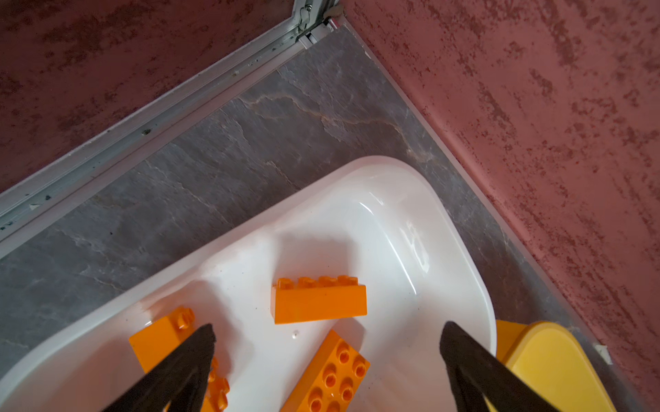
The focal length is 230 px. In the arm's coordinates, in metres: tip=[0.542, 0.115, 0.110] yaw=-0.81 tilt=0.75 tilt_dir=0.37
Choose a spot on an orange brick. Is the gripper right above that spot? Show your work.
Orange brick: pixel (333, 298)
Going straight down, the gripper lands at: (294, 309)
Offset right in the image ≈ 0.026 m
Offset up in the image ≈ 0.004 m
Image right, in the arm's axes = (cos(yaw), sin(yaw)) = (cos(-0.81), sin(-0.81)) = (0.689, -0.724)
Image up, in the arm's axes = (-sin(yaw), cos(yaw)) = (0.724, 0.689)
Move = offset right * image right + offset up * image up = 0.026 * (0.689, -0.724) + 0.004 * (0.724, 0.689) = (0.021, -0.016) m
New position = tip + move = (0.542, 0.115) + (0.021, -0.016) = (0.563, 0.099) m
Distance to move = sqrt(0.021^2 + (-0.016)^2) = 0.026 m
Lined up (within 0.02 m)? 0.026 >= 0.02, so no
